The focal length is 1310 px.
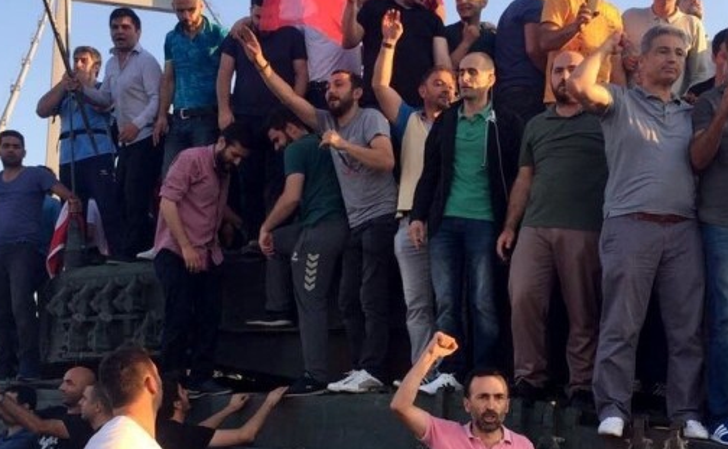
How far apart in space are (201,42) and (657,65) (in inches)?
164

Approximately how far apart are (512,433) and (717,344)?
1.09 meters

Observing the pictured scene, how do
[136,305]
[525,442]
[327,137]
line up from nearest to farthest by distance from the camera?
[525,442], [327,137], [136,305]

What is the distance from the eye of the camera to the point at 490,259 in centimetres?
700

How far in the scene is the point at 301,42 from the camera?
923 cm

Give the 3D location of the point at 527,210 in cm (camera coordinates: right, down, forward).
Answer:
(85, -7, 676)

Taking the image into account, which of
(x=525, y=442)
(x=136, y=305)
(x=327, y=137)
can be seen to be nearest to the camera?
(x=525, y=442)

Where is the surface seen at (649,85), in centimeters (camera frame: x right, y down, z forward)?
(143, -69, 655)

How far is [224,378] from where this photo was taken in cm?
889

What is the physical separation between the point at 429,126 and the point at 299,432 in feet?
6.27

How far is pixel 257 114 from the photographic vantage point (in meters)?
9.19

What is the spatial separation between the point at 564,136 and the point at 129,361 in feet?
9.66

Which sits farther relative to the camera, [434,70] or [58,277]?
[58,277]

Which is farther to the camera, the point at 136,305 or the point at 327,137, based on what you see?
the point at 136,305

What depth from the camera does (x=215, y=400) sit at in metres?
7.95

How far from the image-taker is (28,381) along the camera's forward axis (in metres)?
9.46

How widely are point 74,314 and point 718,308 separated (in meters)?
4.85

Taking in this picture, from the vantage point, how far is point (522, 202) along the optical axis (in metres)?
6.88

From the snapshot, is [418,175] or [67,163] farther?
[67,163]

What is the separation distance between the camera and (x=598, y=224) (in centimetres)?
670

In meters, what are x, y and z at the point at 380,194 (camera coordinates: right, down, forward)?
(0.10, -0.18, 7.67)

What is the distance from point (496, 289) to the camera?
7112 millimetres

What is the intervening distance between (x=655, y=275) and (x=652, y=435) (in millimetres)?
768
